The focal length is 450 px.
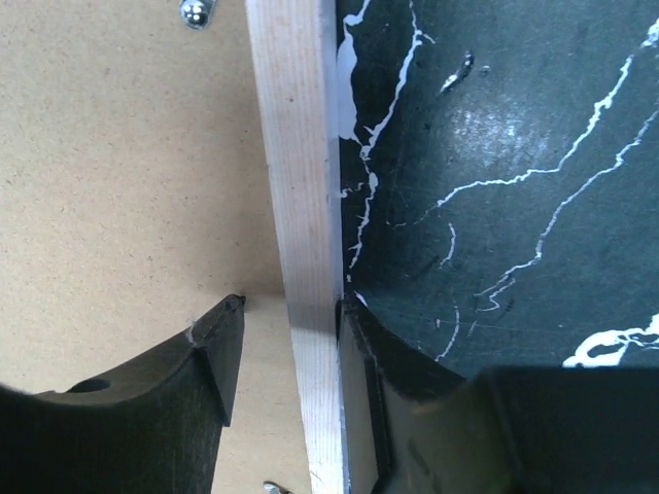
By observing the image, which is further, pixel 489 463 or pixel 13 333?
pixel 13 333

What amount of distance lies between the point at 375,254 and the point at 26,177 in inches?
4.35

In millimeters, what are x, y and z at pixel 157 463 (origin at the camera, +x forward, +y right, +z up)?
(63, -25, -32)

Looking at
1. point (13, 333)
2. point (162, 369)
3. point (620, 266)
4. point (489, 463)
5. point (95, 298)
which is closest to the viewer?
point (489, 463)

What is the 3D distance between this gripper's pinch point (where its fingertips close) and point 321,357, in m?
0.02

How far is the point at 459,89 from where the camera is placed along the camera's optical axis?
4.41 inches

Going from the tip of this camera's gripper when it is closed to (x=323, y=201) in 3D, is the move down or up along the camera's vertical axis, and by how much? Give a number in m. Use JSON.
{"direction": "up", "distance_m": 0.031}

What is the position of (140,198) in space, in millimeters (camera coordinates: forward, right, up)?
(129, -56, 14)

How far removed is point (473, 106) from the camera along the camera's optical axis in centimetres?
11.4

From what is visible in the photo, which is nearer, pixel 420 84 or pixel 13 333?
pixel 420 84

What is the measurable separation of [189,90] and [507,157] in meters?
0.08

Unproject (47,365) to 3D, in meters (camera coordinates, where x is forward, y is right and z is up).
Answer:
(0.192, -0.126, -0.053)

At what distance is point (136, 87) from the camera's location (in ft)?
0.36

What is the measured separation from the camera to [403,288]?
15.3 cm

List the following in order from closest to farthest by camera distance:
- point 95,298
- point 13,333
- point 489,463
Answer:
point 489,463, point 95,298, point 13,333

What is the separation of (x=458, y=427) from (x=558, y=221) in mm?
104

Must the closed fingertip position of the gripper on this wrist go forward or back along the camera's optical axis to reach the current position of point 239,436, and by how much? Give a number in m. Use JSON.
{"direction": "forward", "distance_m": 0.056}

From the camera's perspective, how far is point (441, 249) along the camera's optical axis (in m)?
0.14

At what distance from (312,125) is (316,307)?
5.9 cm

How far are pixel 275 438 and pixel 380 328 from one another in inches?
4.71

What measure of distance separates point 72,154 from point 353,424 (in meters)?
0.11

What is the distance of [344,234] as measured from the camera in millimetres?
142

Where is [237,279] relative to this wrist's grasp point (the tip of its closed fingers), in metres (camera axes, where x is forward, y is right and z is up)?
(-0.004, -0.016, 0.009)

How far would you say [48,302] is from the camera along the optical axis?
165 mm

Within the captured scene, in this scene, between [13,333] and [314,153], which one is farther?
[13,333]

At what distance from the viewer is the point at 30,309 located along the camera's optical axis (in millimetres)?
169

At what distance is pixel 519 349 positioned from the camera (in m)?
0.16
